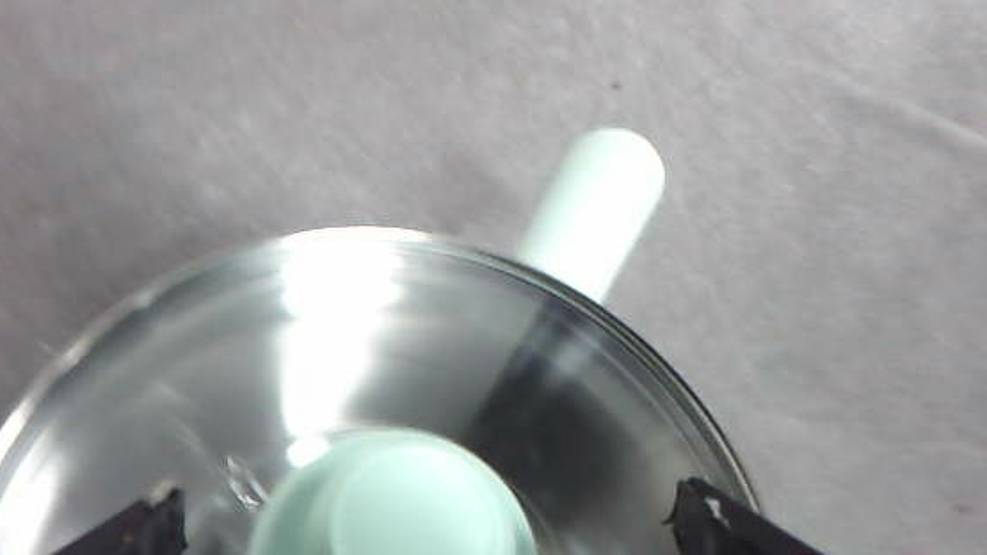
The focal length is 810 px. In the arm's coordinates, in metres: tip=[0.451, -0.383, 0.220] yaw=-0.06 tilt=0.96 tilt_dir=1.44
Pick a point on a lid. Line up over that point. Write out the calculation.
Lid: at (217, 383)
Spot straight below the gripper: (437, 508)
Gap right in the picture ~ -0.045 m
Gap up in the picture ~ 0.043 m
Picture right, in the arm's axes = (cos(yaw), sin(yaw)) = (cos(-0.06), sin(-0.06)) = (0.998, -0.060)
Picture up, in the arm's axes = (-sin(yaw), cos(yaw)) = (0.060, 0.998)
Move = gap right * picture right + gap up * picture up = -0.045 * (0.998, -0.060) + 0.043 * (0.060, 0.998) = (-0.042, 0.046) m
New position = tip + move = (0.451, -0.383) + (-0.042, 0.046) = (0.409, -0.337) m
Length of the move = sqrt((-0.042)**2 + 0.046**2) = 0.062 m
Lined up before moving (within 0.02 m)? 0.062 >= 0.02, so no
